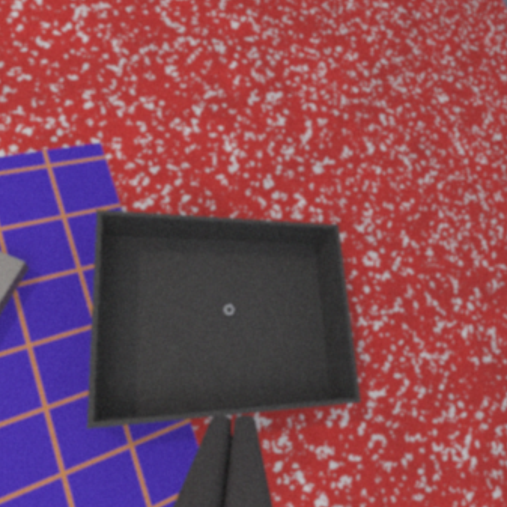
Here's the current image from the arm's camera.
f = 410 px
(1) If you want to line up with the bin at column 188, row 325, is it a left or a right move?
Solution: left
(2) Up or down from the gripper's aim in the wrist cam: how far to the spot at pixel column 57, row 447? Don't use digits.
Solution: one hundred twenty-five millimetres down
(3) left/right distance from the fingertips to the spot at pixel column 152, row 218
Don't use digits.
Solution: eighty-seven millimetres to the left
